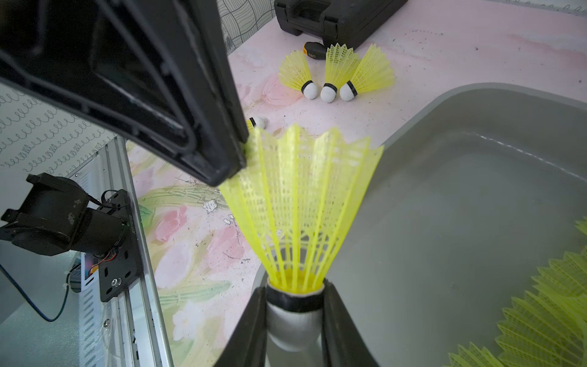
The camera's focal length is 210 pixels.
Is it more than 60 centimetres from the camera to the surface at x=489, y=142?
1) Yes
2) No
2
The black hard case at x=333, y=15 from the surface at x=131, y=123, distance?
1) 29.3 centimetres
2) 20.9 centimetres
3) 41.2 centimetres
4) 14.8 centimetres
3
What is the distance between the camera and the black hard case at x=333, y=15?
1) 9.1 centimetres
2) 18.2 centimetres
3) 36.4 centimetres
3
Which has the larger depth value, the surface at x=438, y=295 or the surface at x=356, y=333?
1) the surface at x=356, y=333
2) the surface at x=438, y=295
2
